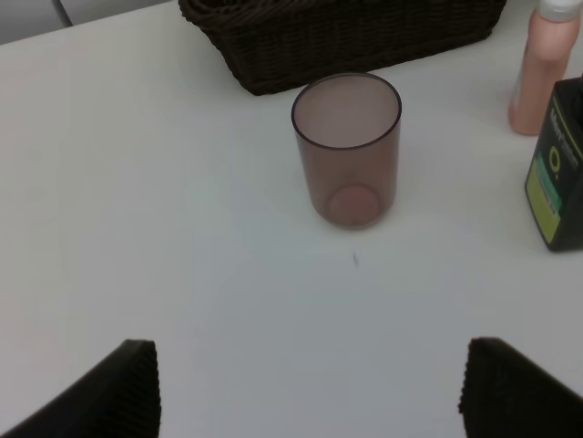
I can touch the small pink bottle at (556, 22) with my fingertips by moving 16.3 cm right, 5.4 cm up and 27.2 cm forward.
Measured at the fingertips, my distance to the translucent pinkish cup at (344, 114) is 27.2 cm.
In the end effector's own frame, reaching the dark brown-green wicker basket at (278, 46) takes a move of 1.6 cm left, 3.2 cm up and 35.5 cm forward.
